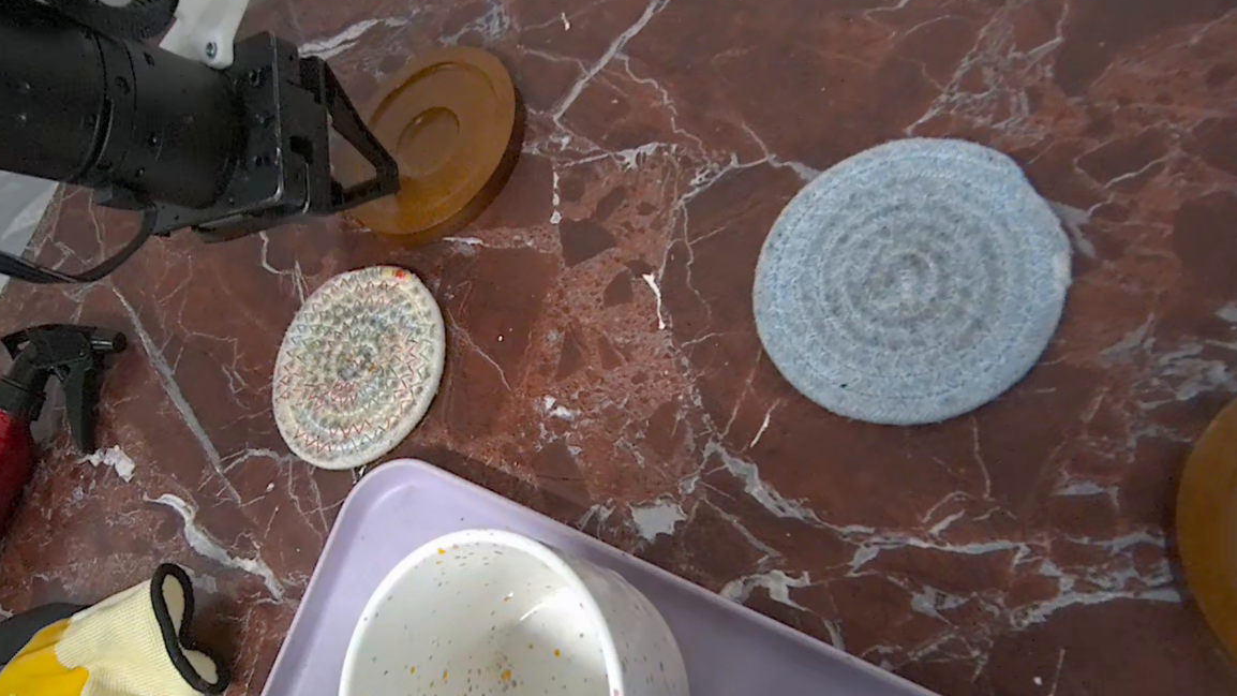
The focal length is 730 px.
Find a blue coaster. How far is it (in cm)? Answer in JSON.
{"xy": [918, 254], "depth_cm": 27.0}
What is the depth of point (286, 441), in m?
0.390
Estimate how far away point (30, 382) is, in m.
0.464
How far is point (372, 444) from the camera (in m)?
0.354
